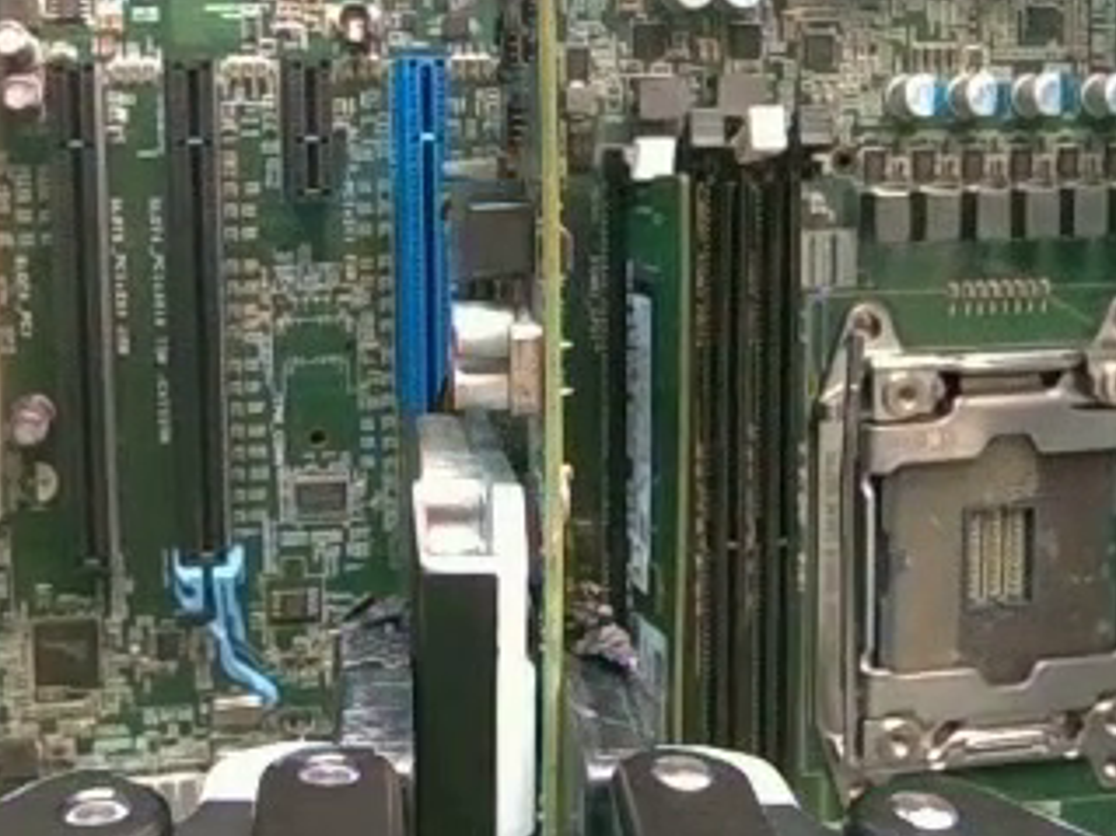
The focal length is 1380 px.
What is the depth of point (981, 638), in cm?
27.4
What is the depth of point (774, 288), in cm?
26.1
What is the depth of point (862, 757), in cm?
27.1
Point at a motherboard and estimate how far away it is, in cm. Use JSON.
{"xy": [295, 438], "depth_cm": 25.6}
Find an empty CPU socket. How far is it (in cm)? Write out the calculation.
Position in the image: (991, 543)
Edges: (993, 351), (993, 764)
Size in the image = 764 − 351 = 413 px
Real size ≈ 8.4 cm
Distance from the camera = focal length × real size ÷ size in the image = 1380 × 8.4 ÷ 413 = 28.1 cm
